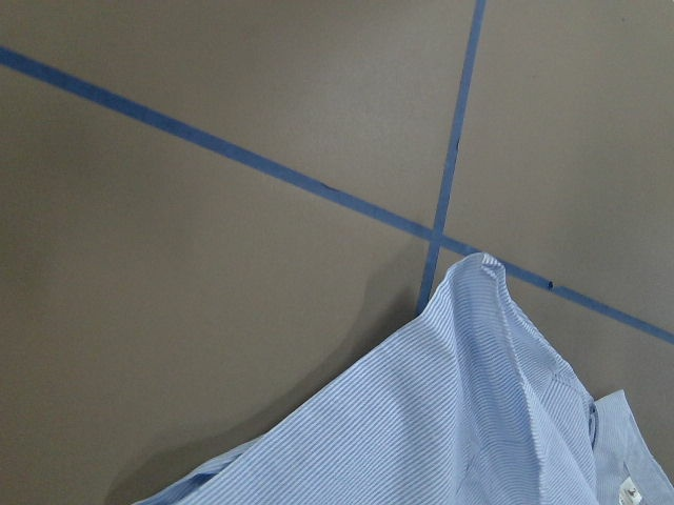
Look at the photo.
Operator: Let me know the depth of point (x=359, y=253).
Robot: 32.0 centimeters.
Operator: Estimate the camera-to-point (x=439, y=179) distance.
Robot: 36.1 centimeters.
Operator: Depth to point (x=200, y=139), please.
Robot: 28.4 centimeters.
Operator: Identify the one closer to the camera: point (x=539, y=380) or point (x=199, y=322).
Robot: Point (x=199, y=322).
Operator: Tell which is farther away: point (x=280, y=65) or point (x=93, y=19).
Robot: Point (x=280, y=65).
